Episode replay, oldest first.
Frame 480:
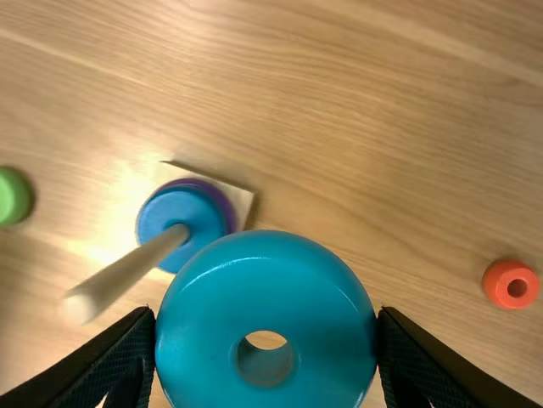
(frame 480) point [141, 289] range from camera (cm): 31.2
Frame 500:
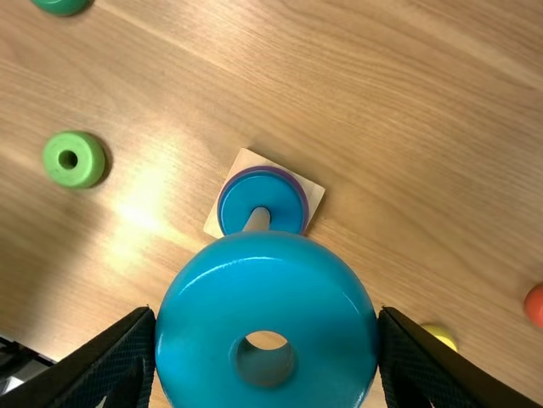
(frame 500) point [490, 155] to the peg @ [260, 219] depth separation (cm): 9.7
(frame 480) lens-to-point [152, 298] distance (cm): 31.3
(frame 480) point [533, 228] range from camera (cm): 29.5
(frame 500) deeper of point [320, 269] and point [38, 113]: point [38, 113]
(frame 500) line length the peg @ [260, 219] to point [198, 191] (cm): 12.4
